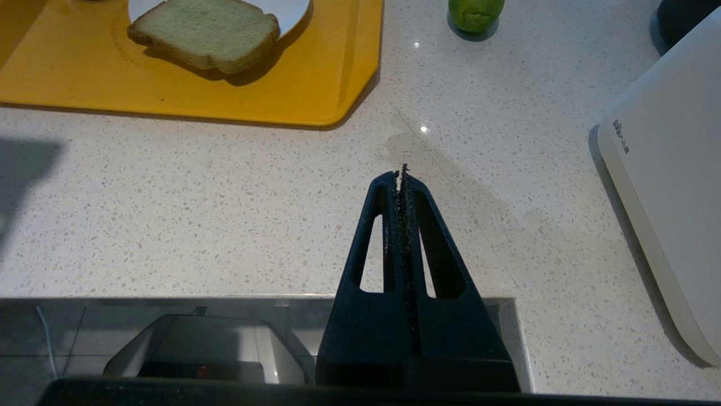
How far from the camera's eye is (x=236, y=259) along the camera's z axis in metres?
0.305

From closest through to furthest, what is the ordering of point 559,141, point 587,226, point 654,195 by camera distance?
point 654,195 → point 587,226 → point 559,141

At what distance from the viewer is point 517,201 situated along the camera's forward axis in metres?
0.341

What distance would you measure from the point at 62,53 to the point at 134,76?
0.293ft

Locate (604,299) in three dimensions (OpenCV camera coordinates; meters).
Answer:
(0.204, 0.081, 0.303)

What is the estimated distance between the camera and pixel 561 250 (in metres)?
0.321

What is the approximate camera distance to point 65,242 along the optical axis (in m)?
0.303

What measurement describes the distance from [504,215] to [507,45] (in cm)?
22.1

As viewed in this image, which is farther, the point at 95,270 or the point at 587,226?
the point at 587,226

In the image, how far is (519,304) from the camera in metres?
0.299

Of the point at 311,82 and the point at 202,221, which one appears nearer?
the point at 202,221

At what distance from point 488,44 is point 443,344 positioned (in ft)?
1.416

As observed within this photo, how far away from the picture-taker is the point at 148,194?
32.4 cm

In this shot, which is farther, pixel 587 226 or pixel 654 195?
pixel 587 226

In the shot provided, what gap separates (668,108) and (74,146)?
512 millimetres

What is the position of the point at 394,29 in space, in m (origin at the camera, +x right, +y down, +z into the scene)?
(0.037, -0.206, 0.428)

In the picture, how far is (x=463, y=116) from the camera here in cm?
37.8

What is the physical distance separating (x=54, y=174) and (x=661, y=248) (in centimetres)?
52.3

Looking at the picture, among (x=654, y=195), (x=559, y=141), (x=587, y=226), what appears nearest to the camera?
(x=654, y=195)

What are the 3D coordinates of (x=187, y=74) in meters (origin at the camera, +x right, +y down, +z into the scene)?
(-0.186, -0.137, 0.385)

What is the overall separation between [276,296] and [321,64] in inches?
9.88

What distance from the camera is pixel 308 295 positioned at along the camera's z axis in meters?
0.296

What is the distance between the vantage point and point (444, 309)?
0.080 metres
